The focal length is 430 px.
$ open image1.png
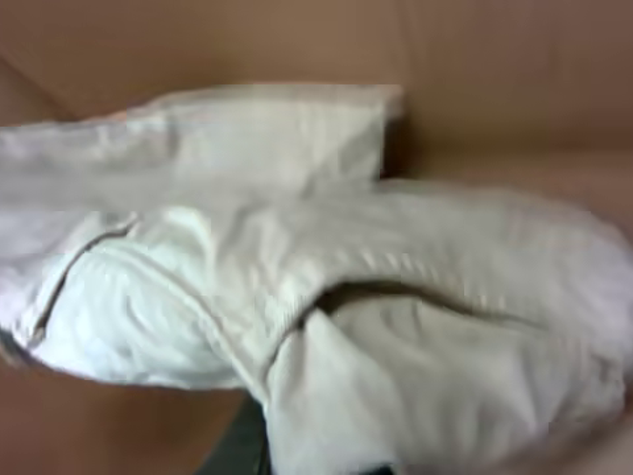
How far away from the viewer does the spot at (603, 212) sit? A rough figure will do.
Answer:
503 millimetres
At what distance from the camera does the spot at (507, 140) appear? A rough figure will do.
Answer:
537 millimetres
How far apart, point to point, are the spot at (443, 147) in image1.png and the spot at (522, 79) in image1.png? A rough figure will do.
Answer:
140 millimetres
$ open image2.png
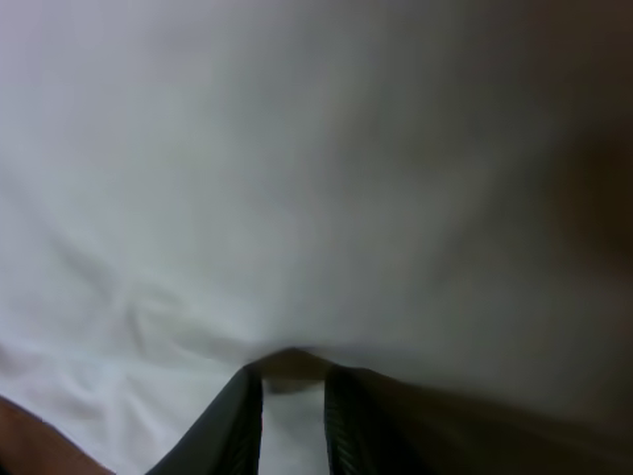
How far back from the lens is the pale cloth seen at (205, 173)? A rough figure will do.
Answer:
112 millimetres
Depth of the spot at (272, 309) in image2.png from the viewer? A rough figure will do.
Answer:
112 millimetres
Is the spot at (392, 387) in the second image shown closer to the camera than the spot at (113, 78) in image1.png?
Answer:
yes
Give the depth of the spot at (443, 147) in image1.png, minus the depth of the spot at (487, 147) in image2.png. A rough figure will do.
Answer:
503 millimetres
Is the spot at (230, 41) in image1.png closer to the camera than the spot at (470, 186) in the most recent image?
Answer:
no
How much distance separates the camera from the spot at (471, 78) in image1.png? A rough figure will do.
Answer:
474 millimetres
